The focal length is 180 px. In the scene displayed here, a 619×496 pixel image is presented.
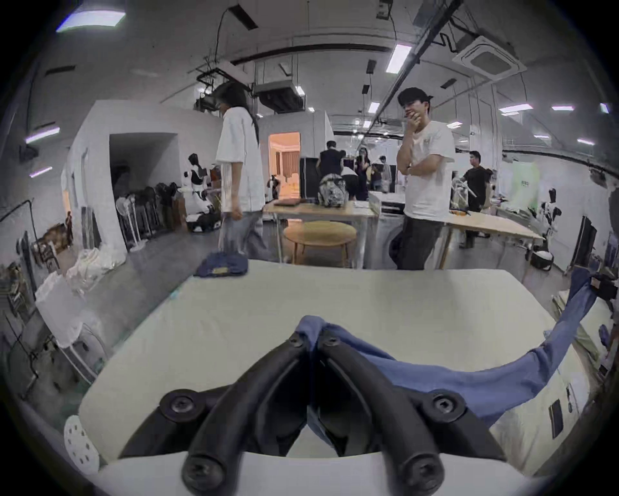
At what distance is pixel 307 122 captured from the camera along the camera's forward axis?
5129mm

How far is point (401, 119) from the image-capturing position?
20.759 ft

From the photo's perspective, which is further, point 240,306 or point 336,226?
point 336,226

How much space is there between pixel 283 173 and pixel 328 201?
17.967ft

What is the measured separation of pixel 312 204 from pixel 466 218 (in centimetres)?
152.9

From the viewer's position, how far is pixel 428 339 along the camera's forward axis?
1.609ft

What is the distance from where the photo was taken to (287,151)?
5.946m

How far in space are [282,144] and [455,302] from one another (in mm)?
6732

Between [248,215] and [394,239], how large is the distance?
3.608ft

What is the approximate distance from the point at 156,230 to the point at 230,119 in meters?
4.313

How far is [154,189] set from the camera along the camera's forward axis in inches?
130.99

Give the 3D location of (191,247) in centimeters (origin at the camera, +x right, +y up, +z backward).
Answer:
(-198.3, 1.7, -267.5)

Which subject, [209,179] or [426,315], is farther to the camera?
[209,179]

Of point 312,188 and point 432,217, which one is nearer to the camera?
point 432,217

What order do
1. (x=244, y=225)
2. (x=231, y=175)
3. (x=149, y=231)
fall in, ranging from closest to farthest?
(x=231, y=175) < (x=244, y=225) < (x=149, y=231)

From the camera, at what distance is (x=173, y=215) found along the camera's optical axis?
3.559 metres

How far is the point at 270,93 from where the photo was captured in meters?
3.693

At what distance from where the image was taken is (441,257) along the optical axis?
1389 millimetres

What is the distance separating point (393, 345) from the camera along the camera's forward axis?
0.495m

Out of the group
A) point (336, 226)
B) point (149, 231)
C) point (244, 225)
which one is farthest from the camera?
point (149, 231)

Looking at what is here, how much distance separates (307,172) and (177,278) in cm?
287.0

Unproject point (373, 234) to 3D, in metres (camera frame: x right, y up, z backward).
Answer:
(0.513, 0.113, -1.427)

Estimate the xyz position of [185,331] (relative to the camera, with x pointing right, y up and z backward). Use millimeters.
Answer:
(-432, -287, -503)
